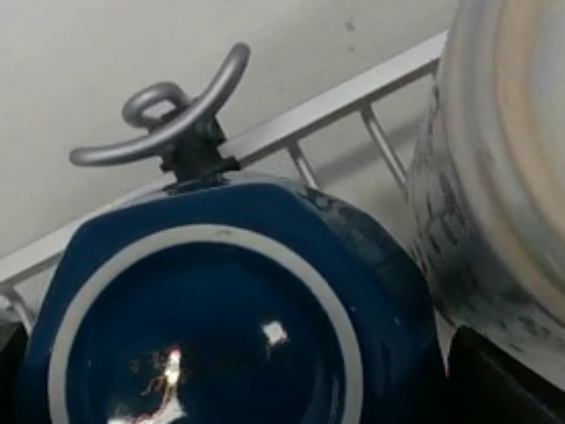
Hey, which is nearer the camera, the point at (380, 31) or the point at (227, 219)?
The point at (227, 219)

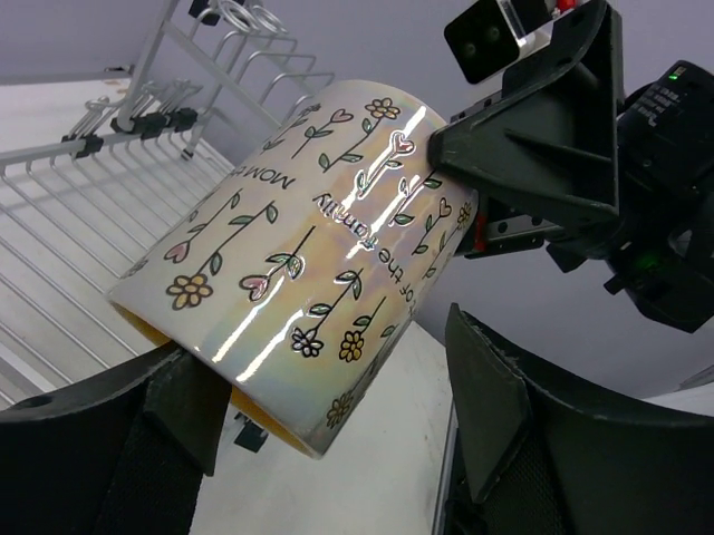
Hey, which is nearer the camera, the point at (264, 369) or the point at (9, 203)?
The point at (264, 369)

